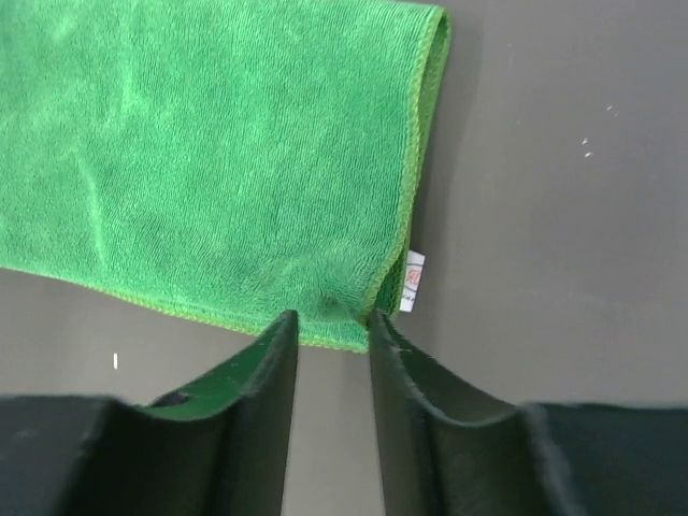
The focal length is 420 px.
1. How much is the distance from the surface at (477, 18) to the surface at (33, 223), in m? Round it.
0.24 meters
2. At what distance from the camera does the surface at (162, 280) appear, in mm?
196 millimeters
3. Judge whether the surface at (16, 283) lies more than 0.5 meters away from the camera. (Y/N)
N
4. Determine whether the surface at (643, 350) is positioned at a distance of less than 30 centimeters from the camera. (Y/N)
Y
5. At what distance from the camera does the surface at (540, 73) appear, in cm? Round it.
17 centimeters
